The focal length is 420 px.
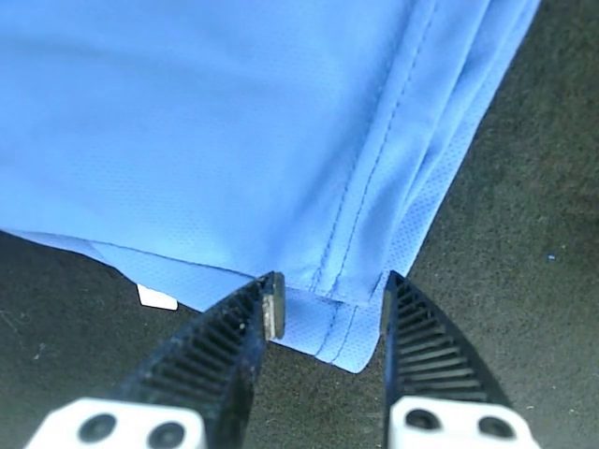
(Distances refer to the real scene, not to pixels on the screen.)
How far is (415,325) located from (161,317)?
105 millimetres

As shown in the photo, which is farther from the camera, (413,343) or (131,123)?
(131,123)

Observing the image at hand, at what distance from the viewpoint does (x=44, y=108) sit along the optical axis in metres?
0.135

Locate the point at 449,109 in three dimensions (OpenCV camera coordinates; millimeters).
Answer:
(43, -36, 132)

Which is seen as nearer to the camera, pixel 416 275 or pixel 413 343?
pixel 413 343

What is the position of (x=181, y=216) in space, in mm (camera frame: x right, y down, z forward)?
(-43, -3, 141)

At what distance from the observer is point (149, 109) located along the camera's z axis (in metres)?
0.135

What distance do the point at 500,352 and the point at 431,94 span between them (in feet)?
0.344

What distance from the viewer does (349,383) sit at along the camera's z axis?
0.176m

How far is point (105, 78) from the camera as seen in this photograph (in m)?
0.132

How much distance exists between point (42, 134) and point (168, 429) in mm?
110

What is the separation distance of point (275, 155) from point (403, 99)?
4.4cm

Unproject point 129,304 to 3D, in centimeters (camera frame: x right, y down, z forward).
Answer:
(-7.0, 3.1, 16.4)

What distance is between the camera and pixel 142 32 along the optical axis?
131mm

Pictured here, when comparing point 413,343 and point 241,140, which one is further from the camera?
point 241,140

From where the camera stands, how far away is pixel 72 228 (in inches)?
5.57

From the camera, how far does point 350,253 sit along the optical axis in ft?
0.453

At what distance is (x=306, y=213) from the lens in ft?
0.458

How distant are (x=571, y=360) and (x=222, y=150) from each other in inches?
6.18

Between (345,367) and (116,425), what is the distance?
0.087m

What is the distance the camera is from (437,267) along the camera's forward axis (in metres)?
0.154
